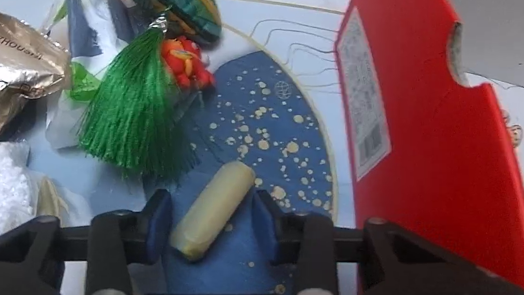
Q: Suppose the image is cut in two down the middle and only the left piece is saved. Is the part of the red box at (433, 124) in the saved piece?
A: no
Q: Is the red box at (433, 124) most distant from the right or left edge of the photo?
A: left
